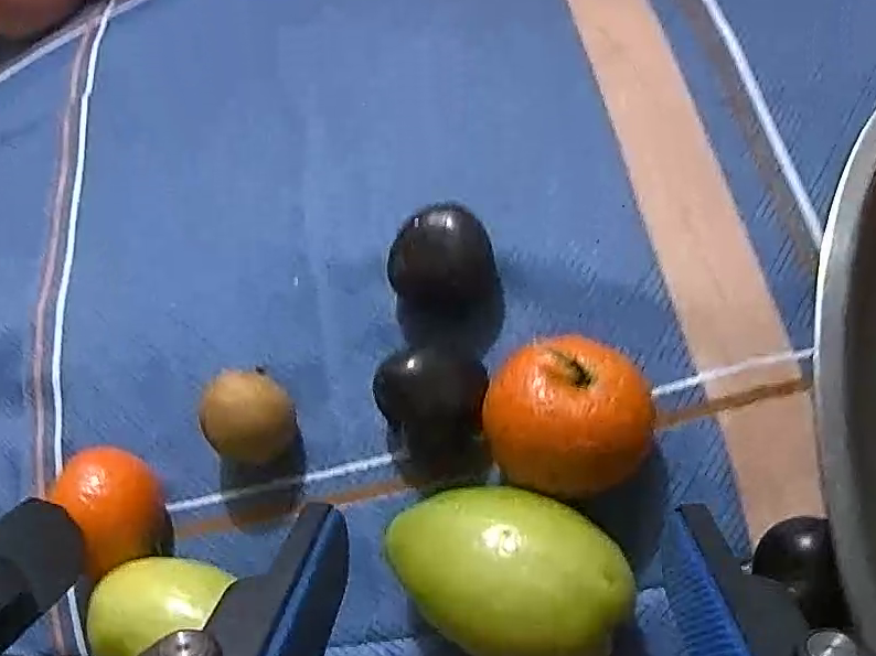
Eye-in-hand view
**From the camera's view, to catch the smaller orange at column 106, row 490 before it topples sideways into the small brown fruit at column 247, row 420, put the support on its left or right side?
(A) right
(B) left**
A

**Is it true or false that the smaller orange at column 106, row 490 lies on the side of the small brown fruit at column 247, row 420 opposite the right?
(A) false
(B) true**
B

